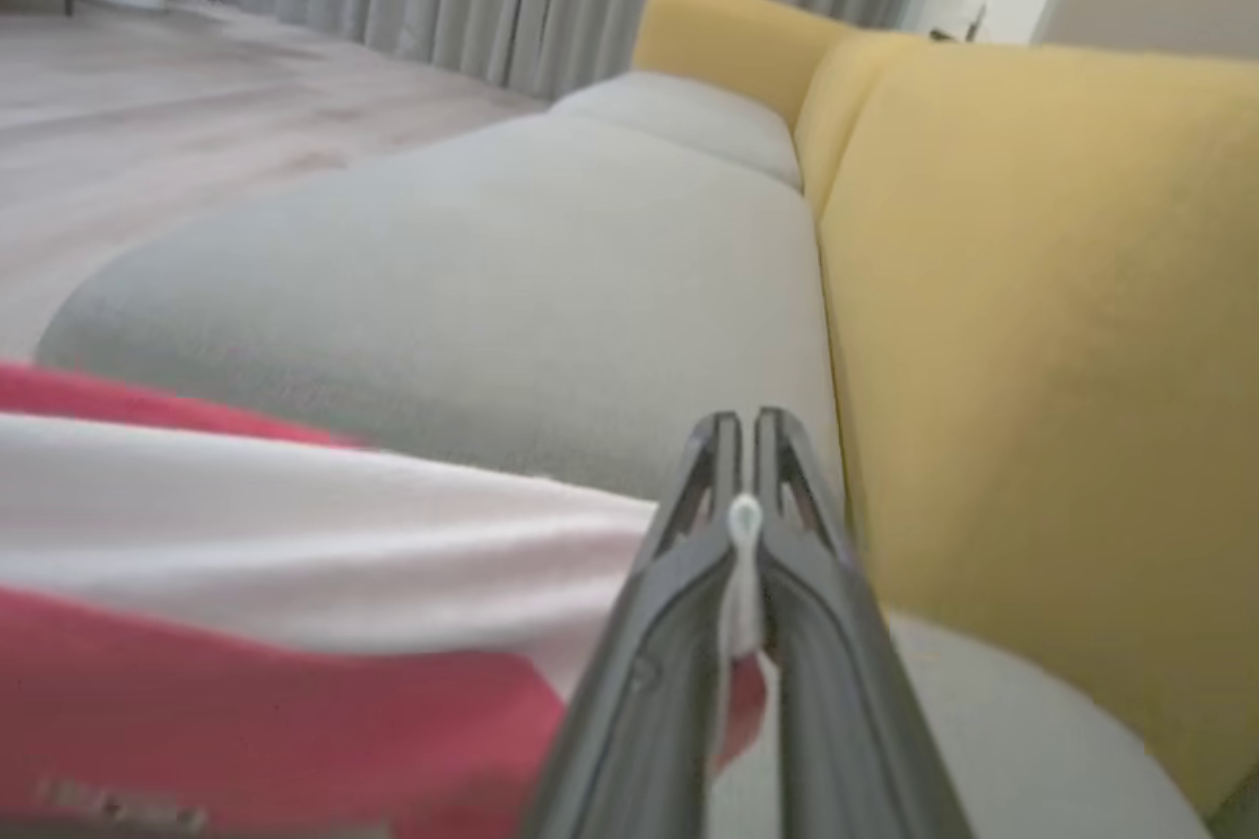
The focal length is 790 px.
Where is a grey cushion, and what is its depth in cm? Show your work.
Position in the image: (527, 290)
Edges: (186, 229), (828, 349)
Span in pixels = √((828 - 186)² + (349 - 229)²) = 653 px
True span ≈ 53.7 cm
Depth = focal length · true span / span in pixels = 790 · 53.7 / 653 = 65.0 cm
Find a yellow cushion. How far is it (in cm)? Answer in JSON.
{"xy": [1200, 282], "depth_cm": 41.2}
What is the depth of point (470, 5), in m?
3.29
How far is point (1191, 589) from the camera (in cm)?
47.1
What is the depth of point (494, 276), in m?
0.62
